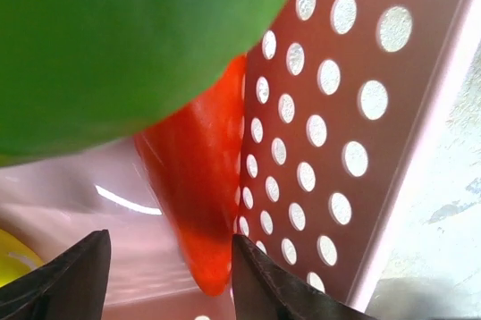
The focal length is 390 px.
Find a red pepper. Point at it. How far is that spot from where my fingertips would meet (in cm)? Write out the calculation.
Where the fingertips would meet: at (170, 239), depth ≈ 14.8 cm
Red pepper: at (188, 147), depth ≈ 11.9 cm
Ahead = object depth - fingertip depth = 11.9 - 14.8 = -2.9 cm
Right of the fingertips ≈ 0.7 cm
Down from the fingertips ≈ -3.3 cm
Straight-line distance = √(ahead² + right² + down²) = √((-2.9)² + 0.7² + (-3.3)²) = 4.4 cm
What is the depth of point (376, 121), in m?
0.083
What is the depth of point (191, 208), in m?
0.139
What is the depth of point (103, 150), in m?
0.147
